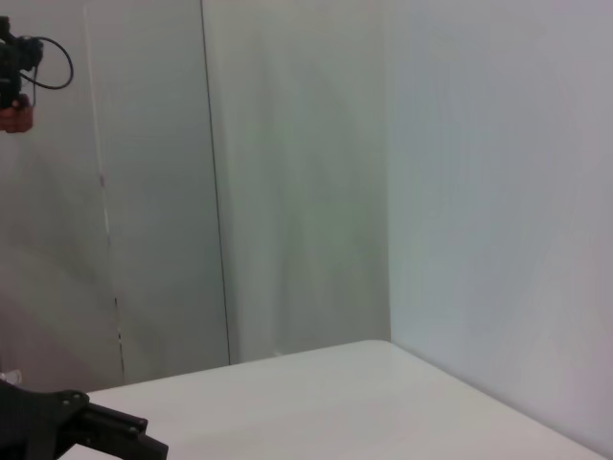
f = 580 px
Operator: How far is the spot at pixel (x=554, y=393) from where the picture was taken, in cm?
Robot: Around 62.1 centimetres.
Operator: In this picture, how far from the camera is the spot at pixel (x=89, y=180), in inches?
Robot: That's 74.4 inches.
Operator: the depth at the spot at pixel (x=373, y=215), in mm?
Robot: It's about 1014 millimetres away.
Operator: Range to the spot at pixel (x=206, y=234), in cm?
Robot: It's roughly 198.8 centimetres from the lens.
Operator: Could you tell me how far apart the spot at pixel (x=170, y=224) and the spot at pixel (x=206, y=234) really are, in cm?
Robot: Roughly 12.4 centimetres.
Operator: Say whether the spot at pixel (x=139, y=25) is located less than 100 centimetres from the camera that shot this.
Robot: no
